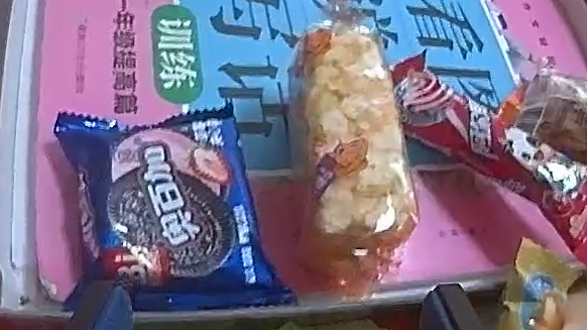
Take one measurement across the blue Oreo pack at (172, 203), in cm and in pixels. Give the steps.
Actual size ~ 6.1 cm
Edge pixels: (158, 123), (191, 310)
Apparent size = sqrt((191 - 158)**2 + (310 - 123)**2) = 190 px
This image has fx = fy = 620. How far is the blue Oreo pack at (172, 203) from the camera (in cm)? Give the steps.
Depth = focal length * actual size / apparent size = 620 * 6.1 / 190 = 19.9 cm
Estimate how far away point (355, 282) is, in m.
0.195
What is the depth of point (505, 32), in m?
0.316
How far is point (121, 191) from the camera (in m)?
0.188
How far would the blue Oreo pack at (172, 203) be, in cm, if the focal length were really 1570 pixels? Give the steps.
Depth = focal length * actual size / apparent size = 1570 * 6.1 / 190 = 50.4 cm
